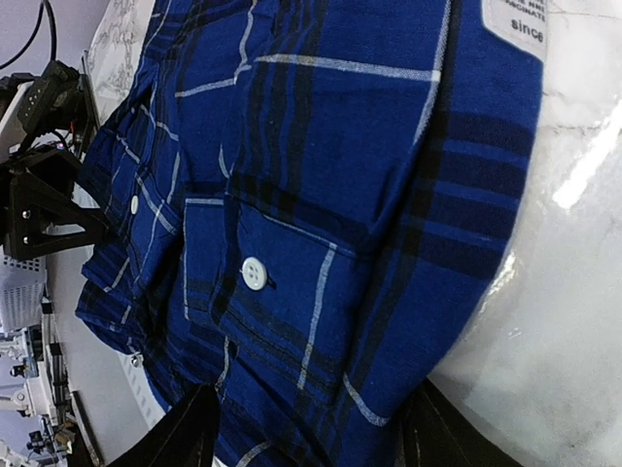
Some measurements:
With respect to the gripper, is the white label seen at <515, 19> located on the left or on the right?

Right.

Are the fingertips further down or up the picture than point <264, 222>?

Down.

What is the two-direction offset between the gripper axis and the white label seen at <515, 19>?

Right by 5.5 centimetres, up by 11.0 centimetres.

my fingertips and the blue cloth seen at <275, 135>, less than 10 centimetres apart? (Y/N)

Y.

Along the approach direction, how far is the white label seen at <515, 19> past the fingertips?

About 2.0 centimetres.

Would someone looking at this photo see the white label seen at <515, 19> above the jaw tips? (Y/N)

Y.

